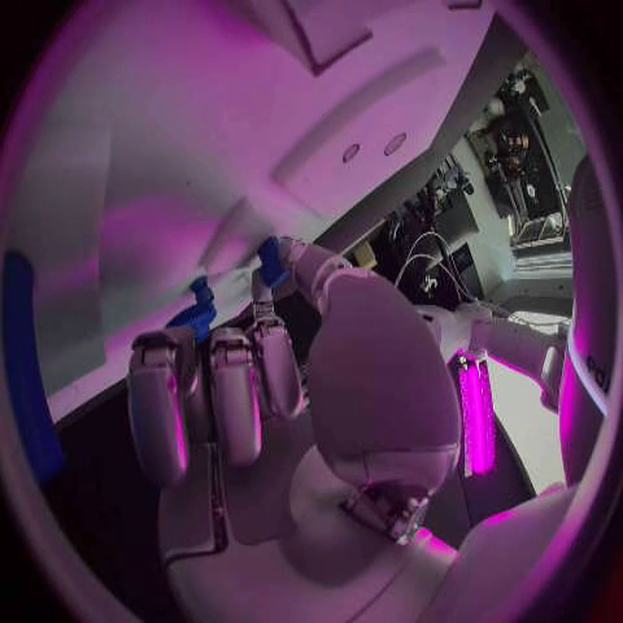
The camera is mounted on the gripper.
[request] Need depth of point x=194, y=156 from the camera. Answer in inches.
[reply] approximately 1.6 inches
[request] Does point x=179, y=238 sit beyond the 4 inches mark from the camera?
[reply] no
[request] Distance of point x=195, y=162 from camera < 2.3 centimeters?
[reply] no
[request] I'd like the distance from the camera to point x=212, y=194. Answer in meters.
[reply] approximately 0.061 meters
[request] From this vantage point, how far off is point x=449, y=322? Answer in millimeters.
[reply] approximately 257 millimeters
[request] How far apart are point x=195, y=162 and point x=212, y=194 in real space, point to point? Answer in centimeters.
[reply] approximately 1.7 centimeters
